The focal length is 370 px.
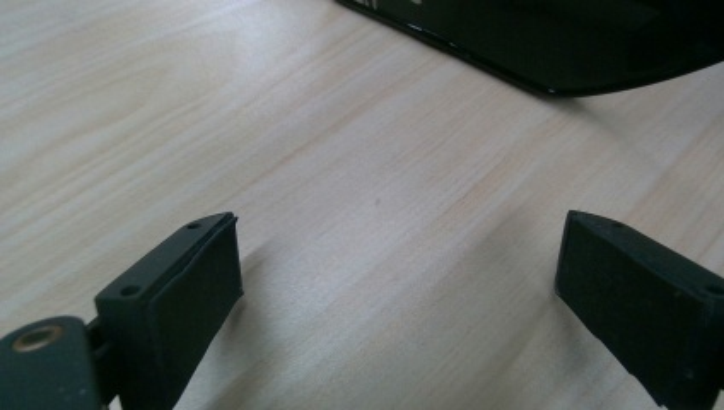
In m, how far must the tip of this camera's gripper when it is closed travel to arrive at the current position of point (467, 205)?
0.03

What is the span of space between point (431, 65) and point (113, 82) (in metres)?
0.12

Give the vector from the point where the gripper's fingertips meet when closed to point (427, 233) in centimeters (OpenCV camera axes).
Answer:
(1.0, 0.1, -0.1)

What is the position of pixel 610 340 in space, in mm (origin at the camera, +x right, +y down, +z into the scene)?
(51, 28, 75)

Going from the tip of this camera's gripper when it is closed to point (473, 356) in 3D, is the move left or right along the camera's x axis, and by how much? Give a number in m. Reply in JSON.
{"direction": "right", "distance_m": 0.020}

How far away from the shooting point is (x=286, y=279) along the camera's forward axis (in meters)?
0.10

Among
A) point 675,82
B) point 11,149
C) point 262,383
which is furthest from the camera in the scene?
point 675,82

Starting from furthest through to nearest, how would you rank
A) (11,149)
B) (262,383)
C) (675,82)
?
(675,82)
(11,149)
(262,383)

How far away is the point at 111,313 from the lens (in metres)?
0.06

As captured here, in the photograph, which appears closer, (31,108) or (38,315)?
(38,315)

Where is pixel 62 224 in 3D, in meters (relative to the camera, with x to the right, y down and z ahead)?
(-0.089, 0.006, 0.109)

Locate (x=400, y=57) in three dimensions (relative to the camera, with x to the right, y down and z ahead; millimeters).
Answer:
(15, -58, 144)

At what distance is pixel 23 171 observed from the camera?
0.12 metres

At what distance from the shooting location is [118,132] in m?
0.12

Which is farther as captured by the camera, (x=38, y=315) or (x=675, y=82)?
(x=675, y=82)

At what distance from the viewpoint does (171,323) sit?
2.45 inches

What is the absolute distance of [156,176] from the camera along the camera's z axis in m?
0.12

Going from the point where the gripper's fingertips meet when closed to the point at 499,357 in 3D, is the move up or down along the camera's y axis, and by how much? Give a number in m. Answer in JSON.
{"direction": "down", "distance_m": 0.033}

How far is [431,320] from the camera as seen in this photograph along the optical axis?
10.1cm

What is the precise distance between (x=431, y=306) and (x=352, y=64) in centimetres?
9.3

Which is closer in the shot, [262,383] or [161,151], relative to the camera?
[262,383]

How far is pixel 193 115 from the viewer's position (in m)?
0.13

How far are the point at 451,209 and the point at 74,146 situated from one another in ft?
0.41

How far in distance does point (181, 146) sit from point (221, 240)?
60 millimetres

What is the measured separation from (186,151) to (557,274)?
0.395 feet

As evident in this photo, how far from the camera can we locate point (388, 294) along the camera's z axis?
0.10 m

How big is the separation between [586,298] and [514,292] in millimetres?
25
